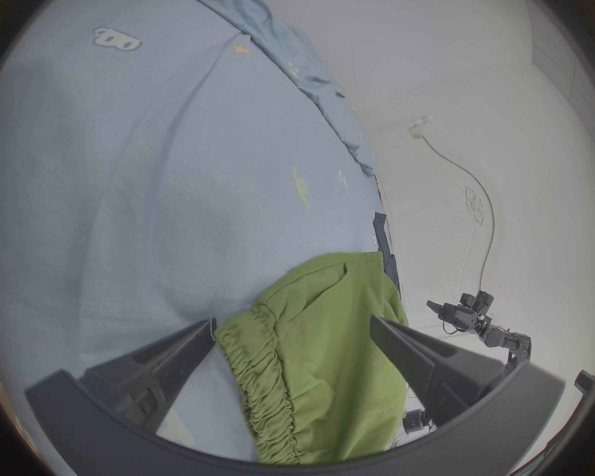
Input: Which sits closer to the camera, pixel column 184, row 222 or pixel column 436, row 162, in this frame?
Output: pixel column 184, row 222
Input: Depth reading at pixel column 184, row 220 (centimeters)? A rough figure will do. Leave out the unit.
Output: 7
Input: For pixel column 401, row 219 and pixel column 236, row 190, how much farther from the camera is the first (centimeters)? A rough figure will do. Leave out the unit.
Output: 81
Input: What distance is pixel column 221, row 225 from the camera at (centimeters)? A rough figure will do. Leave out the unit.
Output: 9
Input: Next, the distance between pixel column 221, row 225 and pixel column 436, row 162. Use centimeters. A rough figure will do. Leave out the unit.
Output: 126
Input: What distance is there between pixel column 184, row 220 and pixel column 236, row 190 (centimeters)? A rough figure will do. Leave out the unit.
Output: 4
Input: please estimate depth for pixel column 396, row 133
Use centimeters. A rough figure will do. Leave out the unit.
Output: 100
